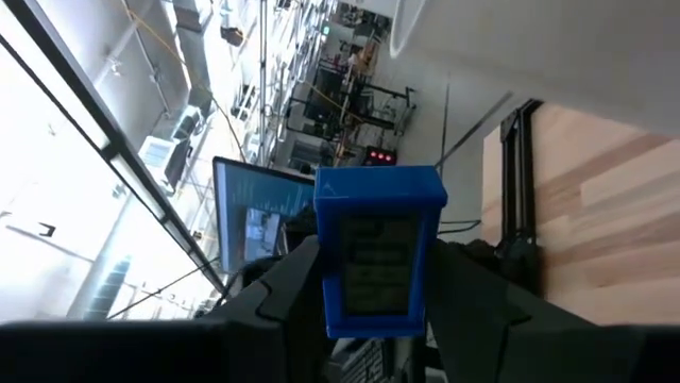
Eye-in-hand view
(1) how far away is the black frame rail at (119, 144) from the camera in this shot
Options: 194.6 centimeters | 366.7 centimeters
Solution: 194.6 centimeters
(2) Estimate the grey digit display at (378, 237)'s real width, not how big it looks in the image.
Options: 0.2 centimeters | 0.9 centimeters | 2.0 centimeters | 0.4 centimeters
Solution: 2.0 centimeters
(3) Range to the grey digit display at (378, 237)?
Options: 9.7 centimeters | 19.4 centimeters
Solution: 9.7 centimeters
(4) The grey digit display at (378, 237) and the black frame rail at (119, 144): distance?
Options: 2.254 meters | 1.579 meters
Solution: 2.254 meters
